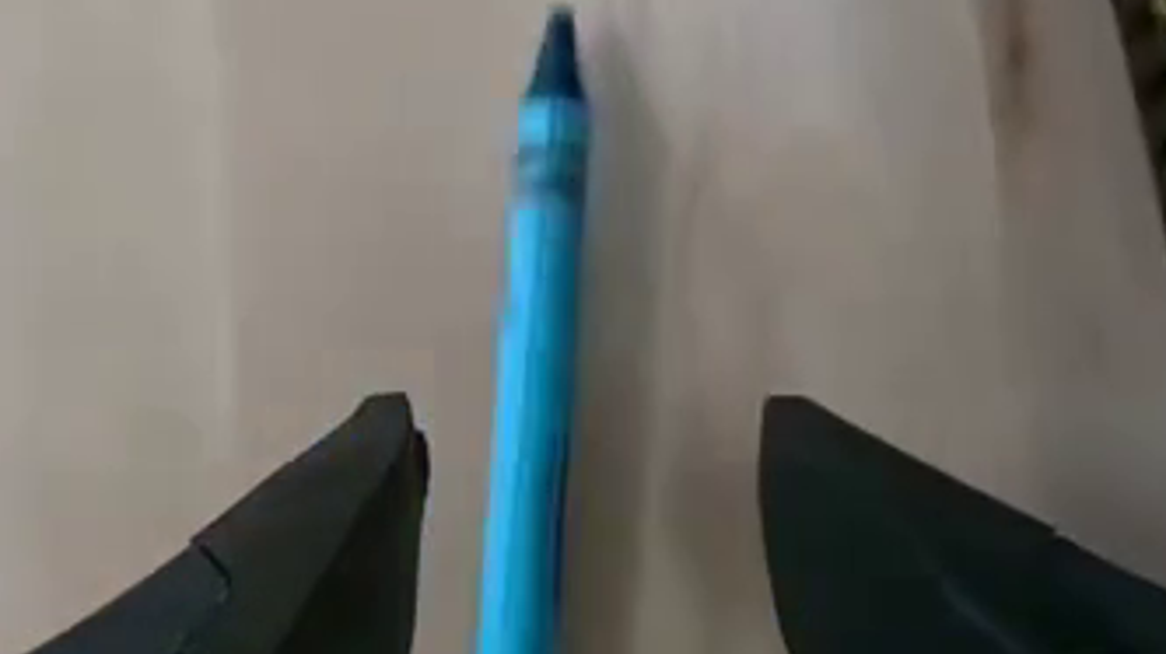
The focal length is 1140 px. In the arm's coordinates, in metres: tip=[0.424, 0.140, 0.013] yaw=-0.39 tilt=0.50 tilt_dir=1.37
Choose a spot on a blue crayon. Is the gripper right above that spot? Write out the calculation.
Blue crayon: at (526, 428)
Going straight down, the gripper lands at: (605, 453)
Error right in the picture ≈ -0.008 m
Error up in the picture ≈ 0.003 m
Picture right, in the arm's axes = (cos(yaw), sin(yaw)) = (cos(-0.39), sin(-0.39)) = (0.925, -0.380)
Picture up, in the arm's axes = (-sin(yaw), cos(yaw)) = (0.380, 0.925)
Move = error right · picture right + error up · picture up = -0.008 · (0.925, -0.380) + 0.003 · (0.380, 0.925) = (-0.006, 0.006) m
Target = tip + move = (0.424, 0.140) + (-0.006, 0.006) = (0.418, 0.146) m
Length of the move = √((-0.006)² + 0.006²) = 0.008 m
Lined up (within 0.02 m)? 0.008 < 0.02, so yes
